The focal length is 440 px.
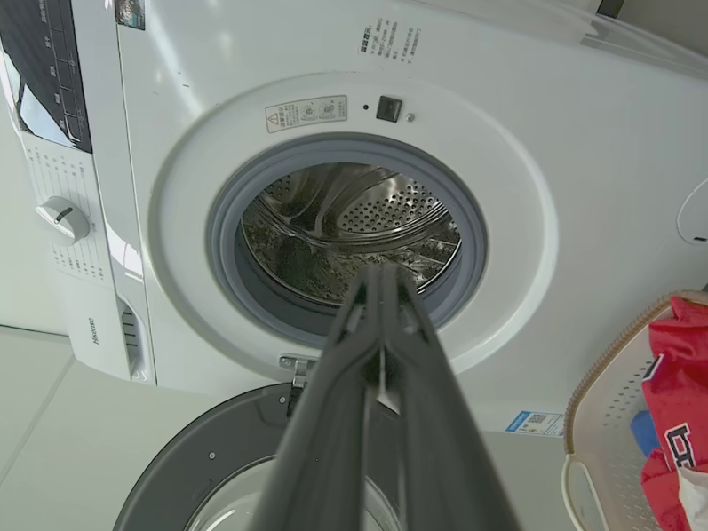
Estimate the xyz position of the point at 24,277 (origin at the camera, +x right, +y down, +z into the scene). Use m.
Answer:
(-1.020, 0.036, 1.386)

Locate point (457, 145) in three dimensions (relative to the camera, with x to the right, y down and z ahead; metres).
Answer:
(0.105, -0.123, 0.439)

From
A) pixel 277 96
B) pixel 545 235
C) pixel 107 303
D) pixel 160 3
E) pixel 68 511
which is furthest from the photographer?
pixel 68 511

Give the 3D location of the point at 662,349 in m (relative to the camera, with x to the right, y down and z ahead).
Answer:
(0.341, 0.093, 0.467)

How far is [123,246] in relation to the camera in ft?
1.73

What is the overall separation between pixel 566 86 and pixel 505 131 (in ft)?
0.21

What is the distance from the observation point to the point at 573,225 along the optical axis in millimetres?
476

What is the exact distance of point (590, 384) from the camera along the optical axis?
0.56m

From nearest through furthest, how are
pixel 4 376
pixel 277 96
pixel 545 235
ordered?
1. pixel 277 96
2. pixel 545 235
3. pixel 4 376

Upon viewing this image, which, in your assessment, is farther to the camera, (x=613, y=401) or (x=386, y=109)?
(x=613, y=401)

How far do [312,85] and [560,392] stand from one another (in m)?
0.59

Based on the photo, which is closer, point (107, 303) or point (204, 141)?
point (204, 141)

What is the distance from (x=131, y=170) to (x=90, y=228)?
11.1 centimetres

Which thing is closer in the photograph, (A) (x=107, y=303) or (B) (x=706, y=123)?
(B) (x=706, y=123)

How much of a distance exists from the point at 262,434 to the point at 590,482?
433mm

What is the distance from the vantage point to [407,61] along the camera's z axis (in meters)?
0.37

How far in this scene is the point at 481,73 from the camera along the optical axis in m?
0.37

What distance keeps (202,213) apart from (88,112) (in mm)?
145

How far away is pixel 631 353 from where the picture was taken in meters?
0.52

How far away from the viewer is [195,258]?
21.55 inches

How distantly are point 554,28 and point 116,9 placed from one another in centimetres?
37.9

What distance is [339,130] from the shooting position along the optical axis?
438 mm

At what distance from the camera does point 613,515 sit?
511mm
